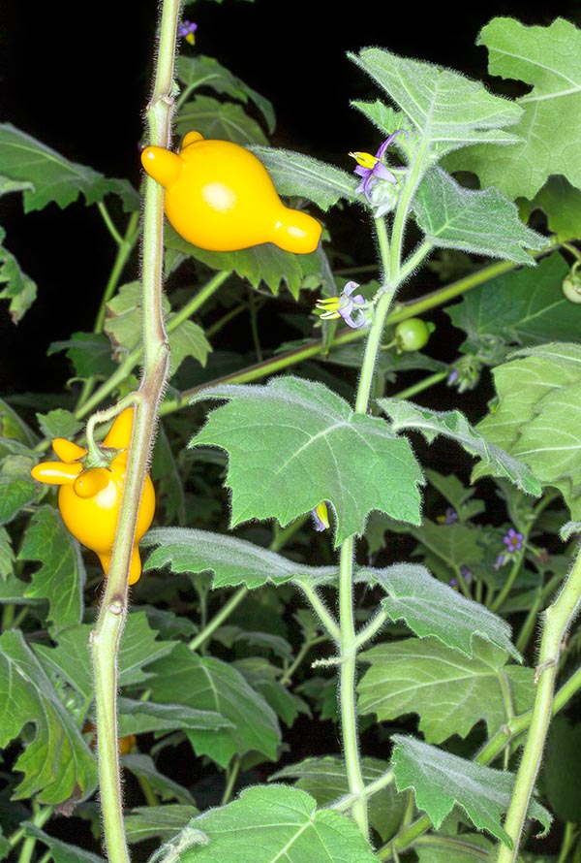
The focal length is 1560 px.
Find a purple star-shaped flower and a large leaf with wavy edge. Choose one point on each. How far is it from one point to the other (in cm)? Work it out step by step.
Purple star-shaped flower: pixel (373, 168), depth ≈ 53.2 cm
Large leaf with wavy edge: pixel (310, 455), depth ≈ 48.4 cm
Offset in the image plane ≈ 9.9 cm
Depth offset = 53.2 - 48.4 = 4.8 cm
Total distance = √(offset in the image plane² + depth offset²) = √(9.9² + 4.8²) = 11.0 cm
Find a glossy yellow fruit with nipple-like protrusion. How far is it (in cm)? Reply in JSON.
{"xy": [227, 198], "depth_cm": 53.4}
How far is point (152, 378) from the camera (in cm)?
47.1
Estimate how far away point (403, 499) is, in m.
0.485
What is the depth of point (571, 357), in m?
0.675
